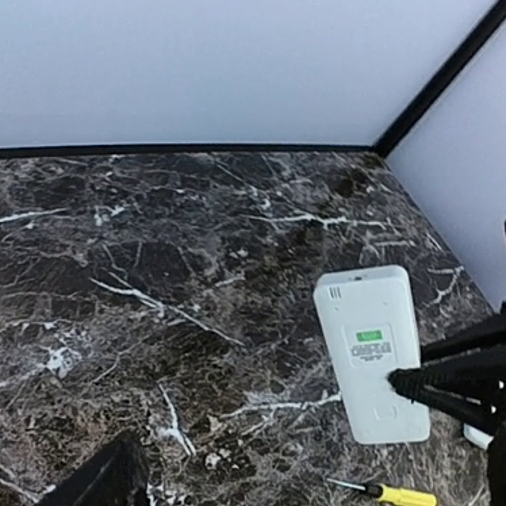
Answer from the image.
What does the white remote at (364, 306) measure across in millimetres? A rough figure will do. Tell me briefly. -> Roughly 53 mm.
In three-dimensional space, how far apart are the white remote at (364, 306) and the yellow-handled screwdriver at (403, 498) in millimetres? A rough figure will do. Tell me briefly. -> Close to 303 mm.
Can you tell how far the yellow-handled screwdriver at (403, 498) is from the camera in millimetres? A rough figure will do. Answer in a sentence. -> I'd estimate 418 mm.
Find the distance between the white remote at (364, 306) and the camera. [millimetres] A rough figure will do. Answer in a sentence. -> That's 260 mm.
